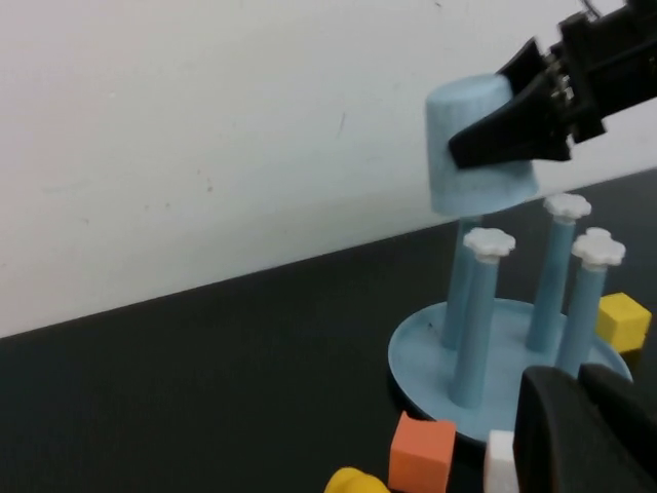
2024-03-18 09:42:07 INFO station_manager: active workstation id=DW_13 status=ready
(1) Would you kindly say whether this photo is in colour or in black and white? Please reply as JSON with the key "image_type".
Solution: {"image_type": "colour"}
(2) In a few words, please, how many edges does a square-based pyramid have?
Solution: Eight edges
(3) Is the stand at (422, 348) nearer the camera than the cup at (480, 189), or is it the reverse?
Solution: The cup
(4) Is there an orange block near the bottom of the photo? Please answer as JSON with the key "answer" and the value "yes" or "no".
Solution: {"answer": "yes"}
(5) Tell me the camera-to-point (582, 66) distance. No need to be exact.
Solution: Around 39 cm
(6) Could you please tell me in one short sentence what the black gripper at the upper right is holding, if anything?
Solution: It is holding a light blue cup-like object.
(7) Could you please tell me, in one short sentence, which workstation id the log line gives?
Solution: The workstation id is DW_13.
